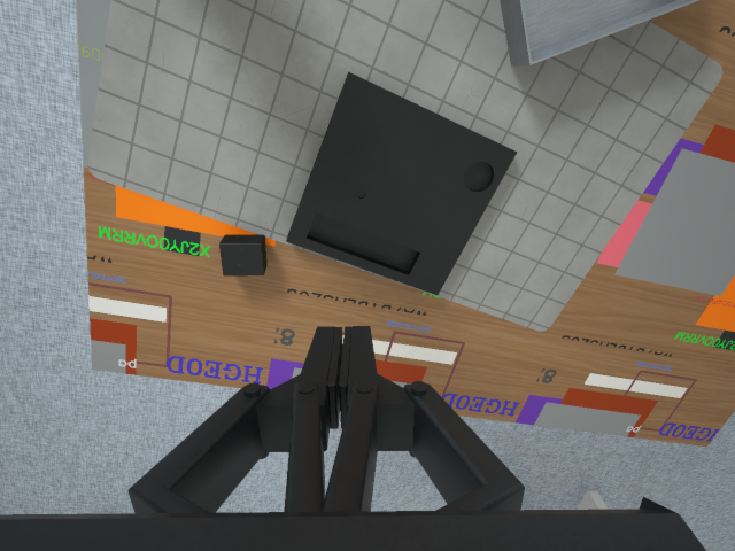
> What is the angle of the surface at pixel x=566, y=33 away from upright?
about 89°
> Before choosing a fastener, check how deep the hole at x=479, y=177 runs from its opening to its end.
about 0.8 centimetres
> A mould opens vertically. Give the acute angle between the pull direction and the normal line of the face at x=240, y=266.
about 0°
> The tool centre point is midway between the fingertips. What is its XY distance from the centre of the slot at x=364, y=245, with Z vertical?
about 10.0 centimetres
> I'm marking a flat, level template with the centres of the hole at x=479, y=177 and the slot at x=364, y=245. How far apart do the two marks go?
about 15.3 centimetres
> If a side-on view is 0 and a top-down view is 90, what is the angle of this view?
about 64°
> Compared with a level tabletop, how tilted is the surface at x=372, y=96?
about 0°
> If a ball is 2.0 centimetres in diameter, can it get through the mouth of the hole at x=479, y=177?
yes
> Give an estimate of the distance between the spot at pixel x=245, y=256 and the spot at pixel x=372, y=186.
about 16.6 centimetres
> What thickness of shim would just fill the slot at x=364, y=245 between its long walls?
about 3.3 centimetres
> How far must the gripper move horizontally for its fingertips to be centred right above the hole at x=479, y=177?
about 16.4 centimetres
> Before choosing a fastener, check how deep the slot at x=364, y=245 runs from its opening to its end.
about 1.3 centimetres
